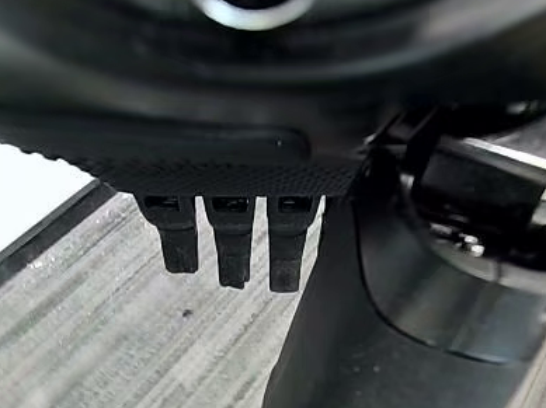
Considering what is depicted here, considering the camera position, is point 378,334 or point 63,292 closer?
point 378,334

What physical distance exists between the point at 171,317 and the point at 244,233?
19.58 inches

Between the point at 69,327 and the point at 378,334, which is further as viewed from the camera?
the point at 69,327

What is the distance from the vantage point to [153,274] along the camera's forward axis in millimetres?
616

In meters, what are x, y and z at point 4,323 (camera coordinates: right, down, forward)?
(-0.347, 0.154, 0.530)

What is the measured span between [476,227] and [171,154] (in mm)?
44

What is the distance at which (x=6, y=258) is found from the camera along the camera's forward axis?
0.56m

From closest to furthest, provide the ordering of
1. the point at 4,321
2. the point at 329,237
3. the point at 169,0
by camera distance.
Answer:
the point at 169,0 < the point at 329,237 < the point at 4,321

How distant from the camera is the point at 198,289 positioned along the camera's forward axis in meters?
0.63

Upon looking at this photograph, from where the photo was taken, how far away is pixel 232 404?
575 mm

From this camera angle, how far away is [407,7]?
0.144 ft

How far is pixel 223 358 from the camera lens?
0.60 metres

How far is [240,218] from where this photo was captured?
132mm

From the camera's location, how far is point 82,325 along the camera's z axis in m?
0.56

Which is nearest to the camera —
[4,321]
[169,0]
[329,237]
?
[169,0]

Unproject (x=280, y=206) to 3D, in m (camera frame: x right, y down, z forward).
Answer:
(0.002, 0.001, 0.124)

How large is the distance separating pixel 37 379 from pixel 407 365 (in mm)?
589

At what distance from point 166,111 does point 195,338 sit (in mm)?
590

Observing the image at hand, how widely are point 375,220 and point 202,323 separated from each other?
587 mm

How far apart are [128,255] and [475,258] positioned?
610mm

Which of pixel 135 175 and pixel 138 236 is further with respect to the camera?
pixel 138 236

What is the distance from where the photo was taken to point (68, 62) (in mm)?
49

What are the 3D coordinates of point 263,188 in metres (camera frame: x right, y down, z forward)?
(-0.002, -0.003, 0.083)
